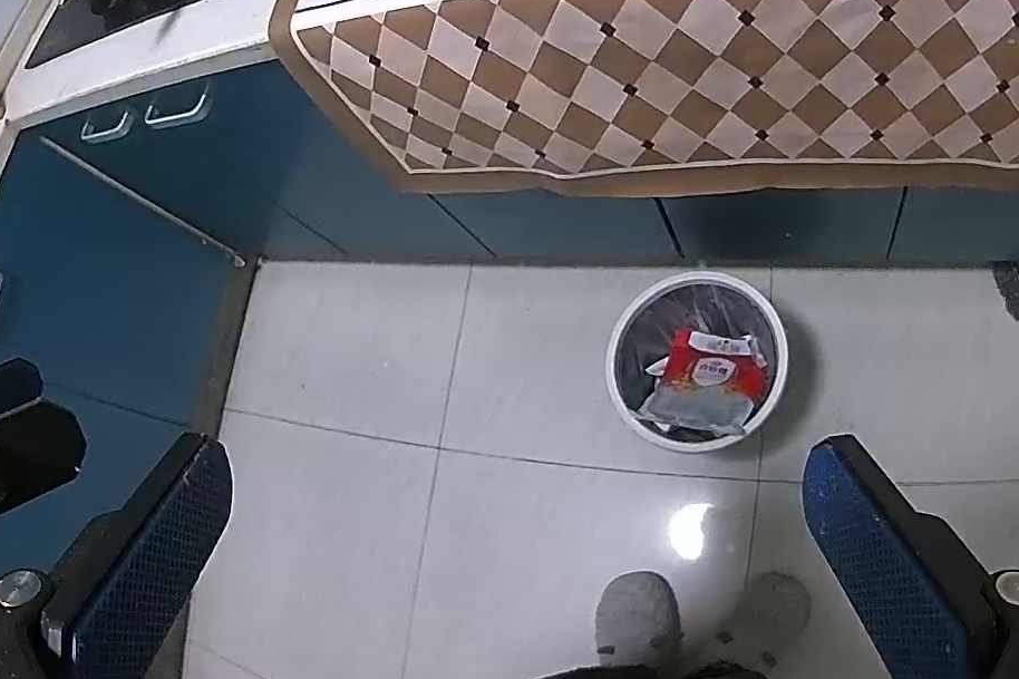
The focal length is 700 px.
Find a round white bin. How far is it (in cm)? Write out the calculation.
Pixel: (734, 309)
Edge pixels: (697, 271), (697, 453)
Span in pixels = 453 − 271 = 182 px
True span ≈ 25.2 cm
Distance = focal length × true span ÷ span in pixels = 700 × 25.2 ÷ 182 = 96.9 cm
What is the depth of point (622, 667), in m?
0.895
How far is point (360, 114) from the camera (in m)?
0.758
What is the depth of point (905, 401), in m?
0.980
